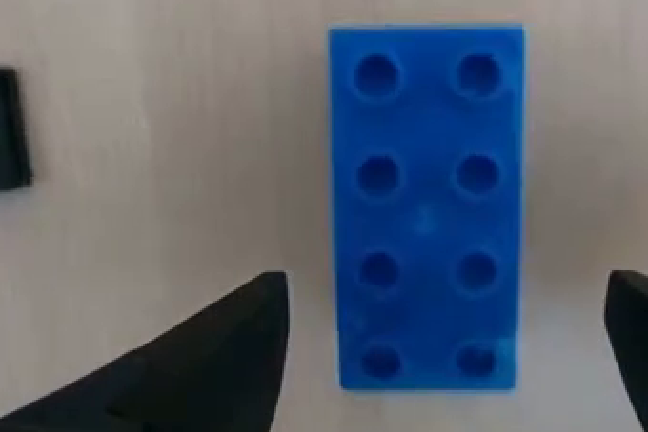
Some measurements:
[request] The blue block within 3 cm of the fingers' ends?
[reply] Yes.
